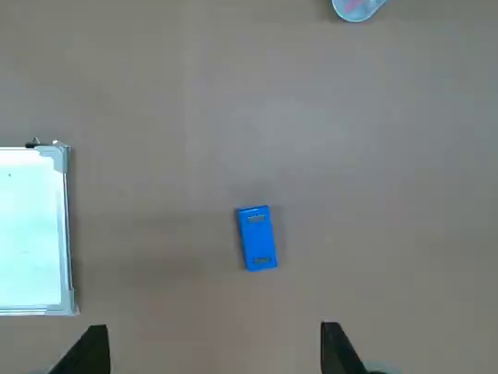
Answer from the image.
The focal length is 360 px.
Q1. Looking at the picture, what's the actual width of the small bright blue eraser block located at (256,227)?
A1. About 5.3 cm

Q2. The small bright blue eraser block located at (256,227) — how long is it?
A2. About 10.8 cm

